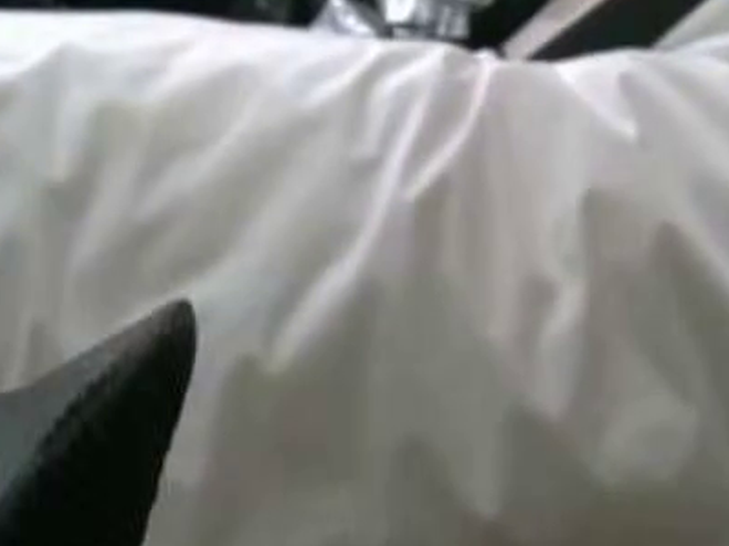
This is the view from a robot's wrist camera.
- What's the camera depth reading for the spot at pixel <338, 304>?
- The spot at pixel <338, 304> sits 32.8 cm from the camera.
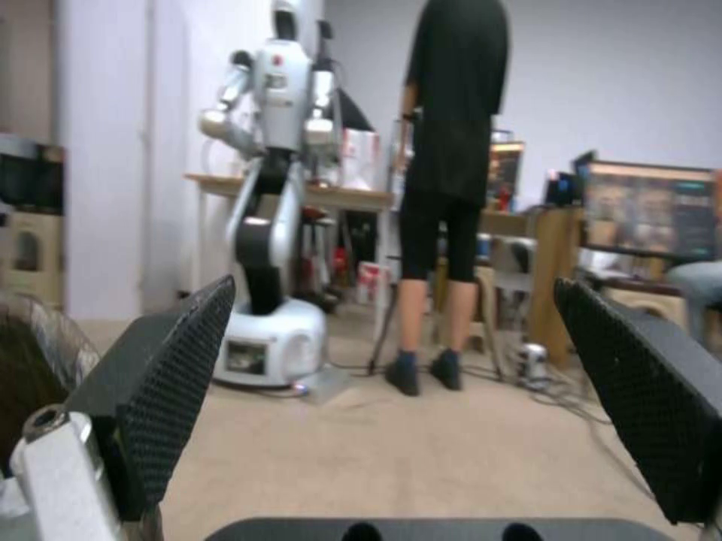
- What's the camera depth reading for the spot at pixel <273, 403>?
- The spot at pixel <273, 403> sits 123.4 cm from the camera.
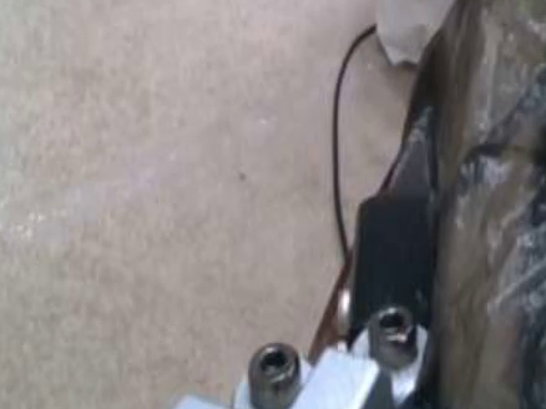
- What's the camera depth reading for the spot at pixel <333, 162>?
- The spot at pixel <333, 162> sits 68.9 cm from the camera.
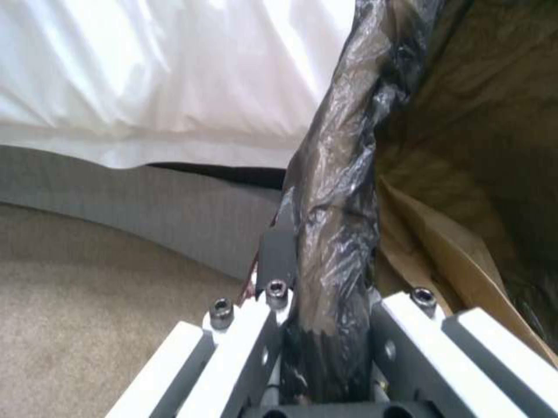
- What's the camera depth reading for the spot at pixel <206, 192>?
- The spot at pixel <206, 192> sits 49.1 cm from the camera.
